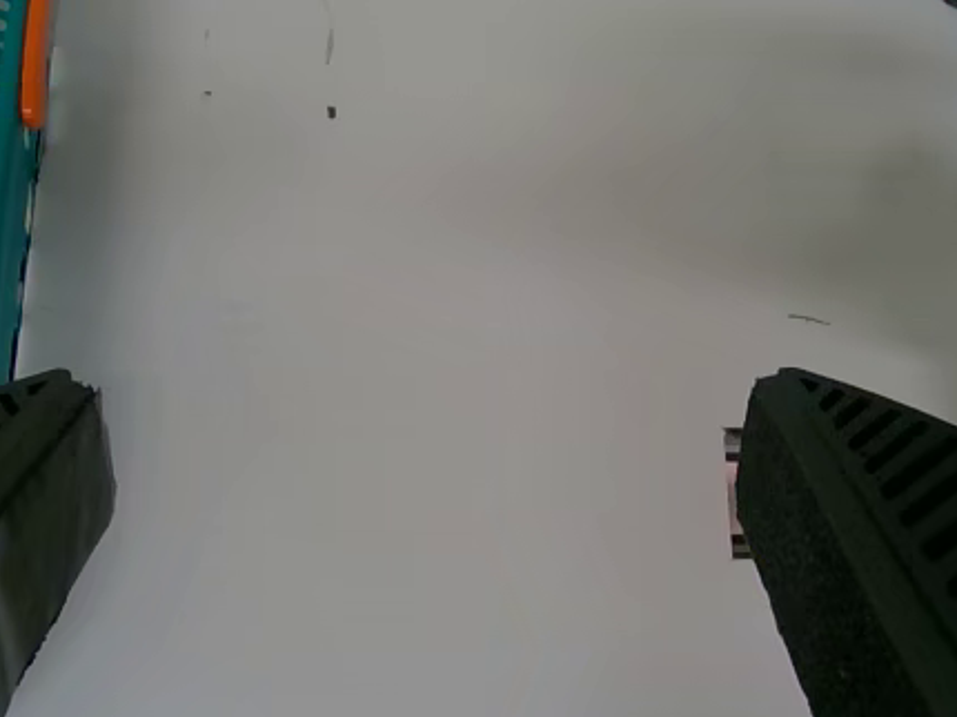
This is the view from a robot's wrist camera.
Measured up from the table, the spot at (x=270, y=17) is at 0.0 centimetres.
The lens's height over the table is 38.7 centimetres.
